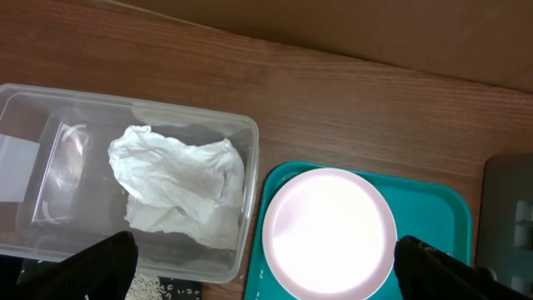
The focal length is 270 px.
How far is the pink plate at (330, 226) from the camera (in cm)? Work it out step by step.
Real span: about 18.8 cm
Opposite edges: (262, 234), (396, 234)
Span in the image = 396 - 262 = 134 px
Distance from the camera = focal length * real span / span in the image = 270 * 18.8 / 134 = 37.9 cm
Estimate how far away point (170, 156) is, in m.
0.38
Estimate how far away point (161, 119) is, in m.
0.37
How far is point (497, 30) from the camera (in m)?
0.33
